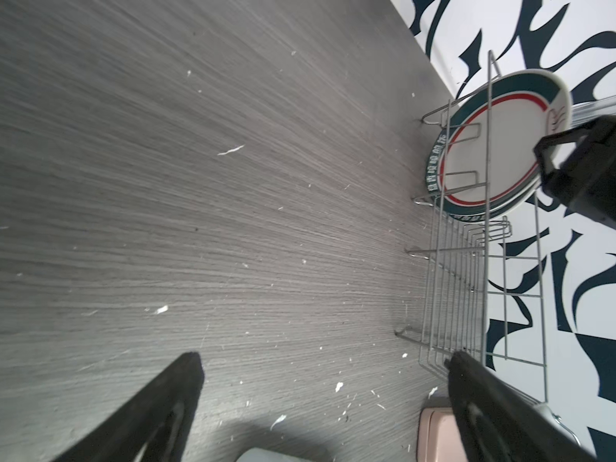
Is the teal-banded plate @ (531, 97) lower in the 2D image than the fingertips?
no
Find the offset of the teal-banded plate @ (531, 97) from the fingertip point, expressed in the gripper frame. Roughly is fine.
right: 279 millimetres, up: 72 millimetres and forward: 305 millimetres
